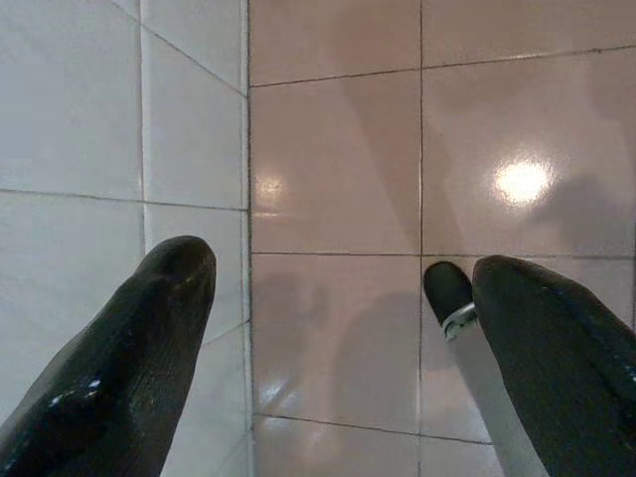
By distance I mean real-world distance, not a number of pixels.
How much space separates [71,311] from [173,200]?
0.18m

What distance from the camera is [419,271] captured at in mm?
636

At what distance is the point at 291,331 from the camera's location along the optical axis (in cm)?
71.1

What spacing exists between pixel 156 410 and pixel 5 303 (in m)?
0.30

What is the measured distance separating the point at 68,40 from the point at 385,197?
45.4 cm

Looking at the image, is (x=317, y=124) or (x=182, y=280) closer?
(x=182, y=280)

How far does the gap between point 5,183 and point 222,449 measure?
53.1cm

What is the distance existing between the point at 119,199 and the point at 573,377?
1.358 feet

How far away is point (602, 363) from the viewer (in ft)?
0.20

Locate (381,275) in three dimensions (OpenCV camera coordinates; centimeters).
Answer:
(9.8, 6.1, 65.6)

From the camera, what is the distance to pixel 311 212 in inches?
27.14

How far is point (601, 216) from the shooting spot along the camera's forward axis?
56.4cm

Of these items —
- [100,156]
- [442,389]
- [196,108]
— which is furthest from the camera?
[442,389]

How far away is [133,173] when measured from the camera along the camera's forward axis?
0.42 m

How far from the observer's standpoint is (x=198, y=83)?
54.0 centimetres

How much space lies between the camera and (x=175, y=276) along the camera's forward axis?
0.08 m

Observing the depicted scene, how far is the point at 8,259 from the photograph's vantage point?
0.961ft

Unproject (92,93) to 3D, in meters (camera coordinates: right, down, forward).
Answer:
(-0.209, -0.133, 0.368)

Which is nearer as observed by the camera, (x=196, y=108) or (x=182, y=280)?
(x=182, y=280)

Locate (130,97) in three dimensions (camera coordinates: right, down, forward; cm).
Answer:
(-19.5, -14.4, 41.3)

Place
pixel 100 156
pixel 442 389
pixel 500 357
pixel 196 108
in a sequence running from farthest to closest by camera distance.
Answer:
pixel 442 389 > pixel 196 108 > pixel 100 156 > pixel 500 357

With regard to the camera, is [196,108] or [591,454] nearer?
[591,454]

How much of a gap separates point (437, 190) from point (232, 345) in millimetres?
418
